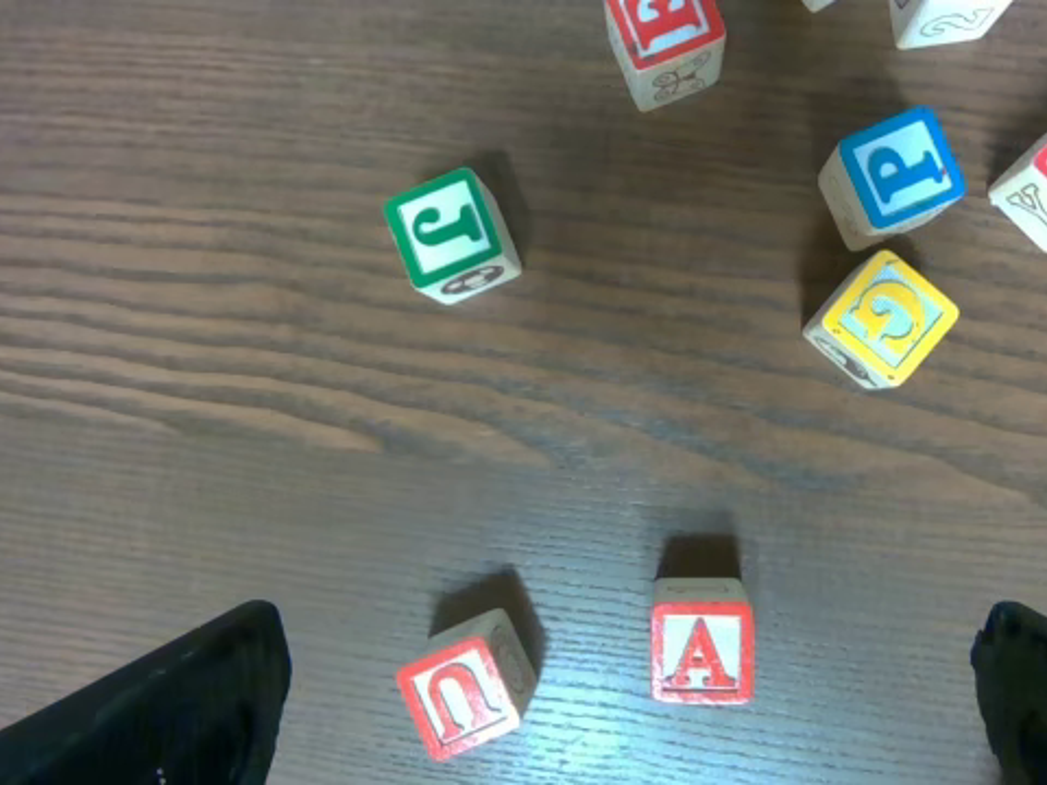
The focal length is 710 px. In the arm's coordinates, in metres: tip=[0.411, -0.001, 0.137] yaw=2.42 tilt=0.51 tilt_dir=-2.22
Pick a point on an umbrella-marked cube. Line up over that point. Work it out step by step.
Umbrella-marked cube: pixel (893, 177)
Where the gripper would land: (638, 516)
Error right in the image ≈ 0.074 m
Error up in the image ≈ 0.104 m
Image right, in the arm's axes = (cos(yaw), sin(yaw)) = (cos(2.42), sin(2.42)) = (-0.751, 0.661)
Image up, in the arm's axes = (-sin(yaw), cos(yaw)) = (-0.661, -0.751)
Move = error right × image right + error up × image up = 0.074 × (-0.751, 0.661) + 0.104 × (-0.661, -0.751) = (-0.124, -0.029) m
Goal = tip + move = (0.411, -0.001) + (-0.124, -0.029) = (0.287, -0.030) m
Distance to move = √((-0.124)² + (-0.029)²) = 0.127 m
Lined up before the move (within 0.02 m)? 0.127 ≥ 0.02, so no
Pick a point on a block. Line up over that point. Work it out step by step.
Block: pixel (467, 685)
Where the gripper would land: (638, 516)
Error right in the image ≈ -0.050 m
Error up in the image ≈ -0.048 m
Image right, in the arm's axes = (cos(yaw), sin(yaw)) = (cos(2.42), sin(2.42)) = (-0.751, 0.661)
Image up, in the arm's axes = (-sin(yaw), cos(yaw)) = (-0.661, -0.751)
Move = error right × image right + error up × image up = -0.050 × (-0.751, 0.661) + (-0.048) × (-0.661, -0.751) = (0.069, 0.003) m
Goal = tip + move = (0.411, -0.001) + (0.069, 0.003) = (0.480, 0.002) m
Distance to move = √(0.069² + 0.003²) = 0.069 m
Lined up before the move (within 0.02 m)? 0.069 ≥ 0.02, so no
